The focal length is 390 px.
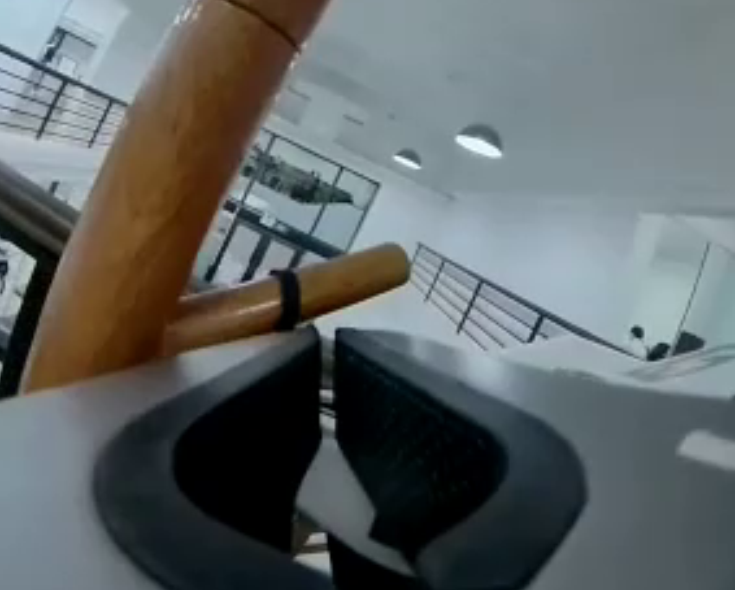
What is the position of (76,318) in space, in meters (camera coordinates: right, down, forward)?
(-0.083, 0.013, 0.103)

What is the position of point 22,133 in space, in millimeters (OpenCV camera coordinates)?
(-3710, -1394, 3062)

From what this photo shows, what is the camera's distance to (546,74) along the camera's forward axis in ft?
11.049

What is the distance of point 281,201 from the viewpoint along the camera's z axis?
6.967 metres

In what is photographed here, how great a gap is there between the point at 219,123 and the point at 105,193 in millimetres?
37

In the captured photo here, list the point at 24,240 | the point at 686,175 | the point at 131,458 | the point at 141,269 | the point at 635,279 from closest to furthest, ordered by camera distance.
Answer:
the point at 131,458, the point at 141,269, the point at 24,240, the point at 686,175, the point at 635,279

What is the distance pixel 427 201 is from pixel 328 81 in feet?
9.370

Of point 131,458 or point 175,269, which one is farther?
point 175,269

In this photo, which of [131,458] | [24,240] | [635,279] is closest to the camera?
[131,458]

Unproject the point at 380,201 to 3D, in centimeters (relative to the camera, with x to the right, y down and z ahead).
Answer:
(24.7, -165.7, 701.7)

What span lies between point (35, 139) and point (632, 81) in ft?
20.270

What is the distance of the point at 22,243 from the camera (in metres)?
0.416

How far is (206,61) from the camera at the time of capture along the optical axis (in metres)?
0.080

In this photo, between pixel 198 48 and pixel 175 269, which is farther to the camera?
pixel 175 269

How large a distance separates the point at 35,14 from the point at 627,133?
6.583 metres

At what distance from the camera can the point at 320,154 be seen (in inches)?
266.80

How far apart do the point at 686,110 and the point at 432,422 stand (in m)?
3.851

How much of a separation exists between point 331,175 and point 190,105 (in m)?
7.162

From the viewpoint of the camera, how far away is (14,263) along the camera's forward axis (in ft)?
13.151

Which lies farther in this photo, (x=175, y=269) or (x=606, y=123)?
(x=606, y=123)

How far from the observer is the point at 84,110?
3.770 m

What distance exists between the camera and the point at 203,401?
84 millimetres

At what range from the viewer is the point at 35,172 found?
10.156 feet
